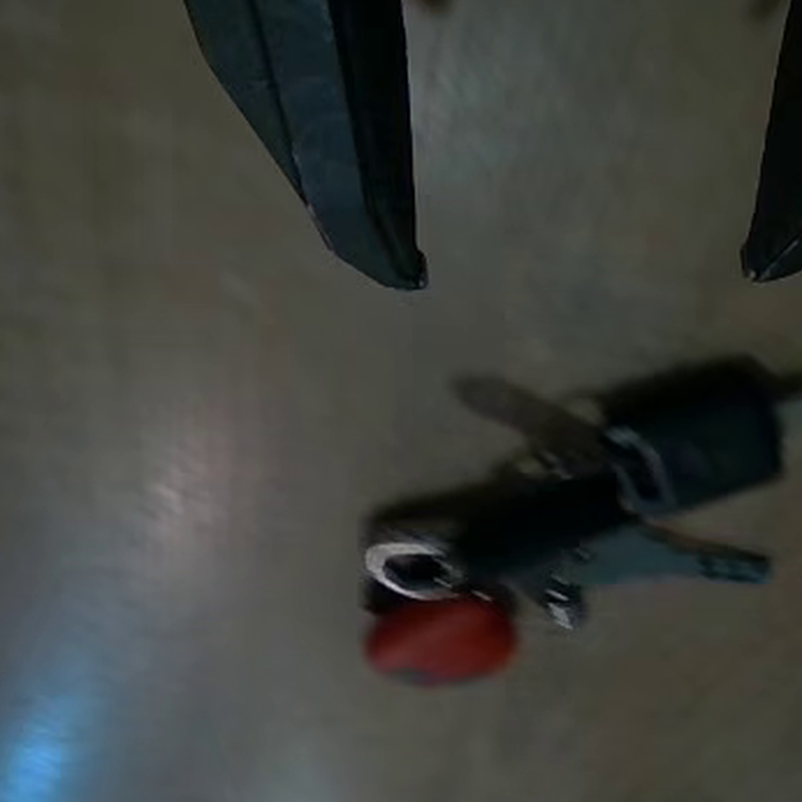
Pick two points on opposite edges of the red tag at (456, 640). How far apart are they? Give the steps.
Real span ≈ 3.9 cm
Opposite edges: (366, 648), (516, 635)
Span in the image = √((516 − 366)² + (648 − 635)²) = 151 px
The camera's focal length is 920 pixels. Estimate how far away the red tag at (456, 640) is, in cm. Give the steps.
Distance from the camera = focal length × real span / span in the image = 920 × 3.9 / 151 = 23.8 cm
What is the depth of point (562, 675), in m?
0.285
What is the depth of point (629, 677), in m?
0.284
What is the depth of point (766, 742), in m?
0.327
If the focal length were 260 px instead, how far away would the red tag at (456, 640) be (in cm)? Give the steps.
Distance from the camera = focal length × real span / span in the image = 260 × 3.9 / 151 = 6.7 cm
